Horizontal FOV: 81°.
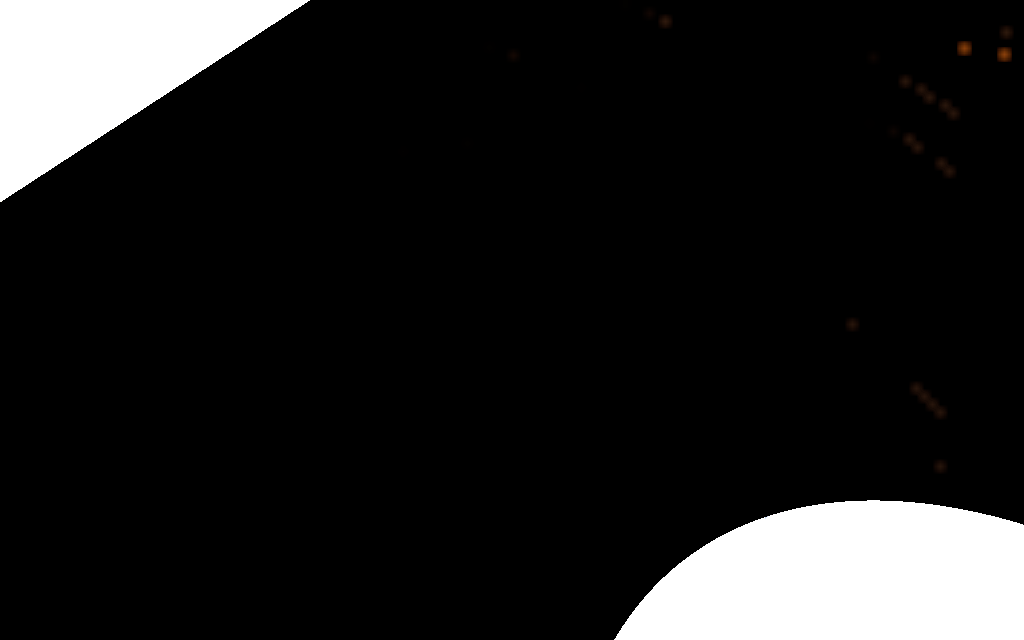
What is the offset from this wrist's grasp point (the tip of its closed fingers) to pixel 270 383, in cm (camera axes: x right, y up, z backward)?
(-0.3, -0.9, 9.6)

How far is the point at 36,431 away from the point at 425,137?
3.8 cm

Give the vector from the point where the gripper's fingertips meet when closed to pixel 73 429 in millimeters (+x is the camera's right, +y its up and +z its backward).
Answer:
(-21, -13, 87)

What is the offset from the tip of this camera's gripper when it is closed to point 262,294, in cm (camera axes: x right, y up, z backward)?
(-0.7, -0.3, 8.7)

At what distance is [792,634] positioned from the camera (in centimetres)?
6.6

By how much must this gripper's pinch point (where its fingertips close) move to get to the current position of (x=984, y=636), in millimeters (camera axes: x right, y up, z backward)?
(2541, -1700, -3062)

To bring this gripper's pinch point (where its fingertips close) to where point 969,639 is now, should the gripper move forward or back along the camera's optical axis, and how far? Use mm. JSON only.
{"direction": "forward", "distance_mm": 3086}

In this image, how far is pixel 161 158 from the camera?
0.090 metres

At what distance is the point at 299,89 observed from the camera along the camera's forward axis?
0.077 meters

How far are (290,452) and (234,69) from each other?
0.341 feet

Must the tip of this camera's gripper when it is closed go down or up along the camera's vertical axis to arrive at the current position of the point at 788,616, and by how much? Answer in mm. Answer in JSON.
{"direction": "down", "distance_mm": 39}

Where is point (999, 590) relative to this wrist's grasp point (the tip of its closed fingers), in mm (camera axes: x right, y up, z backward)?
(286, -158, -205)

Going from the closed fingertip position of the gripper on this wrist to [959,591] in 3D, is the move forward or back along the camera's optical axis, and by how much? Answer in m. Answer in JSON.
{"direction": "forward", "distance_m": 0.203}

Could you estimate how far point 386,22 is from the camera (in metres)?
0.078

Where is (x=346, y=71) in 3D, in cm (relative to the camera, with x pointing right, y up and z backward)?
(-2.0, 3.0, -7.2)

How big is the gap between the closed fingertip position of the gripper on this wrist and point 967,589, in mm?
367

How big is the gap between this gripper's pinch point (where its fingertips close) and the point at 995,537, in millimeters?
308

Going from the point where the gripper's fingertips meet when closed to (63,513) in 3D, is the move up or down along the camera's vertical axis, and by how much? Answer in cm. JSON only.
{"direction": "down", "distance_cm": 1.7}

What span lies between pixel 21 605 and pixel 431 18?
0.212 ft

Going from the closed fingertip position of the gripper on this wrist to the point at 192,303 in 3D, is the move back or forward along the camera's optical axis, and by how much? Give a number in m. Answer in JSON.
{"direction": "back", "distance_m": 0.082}
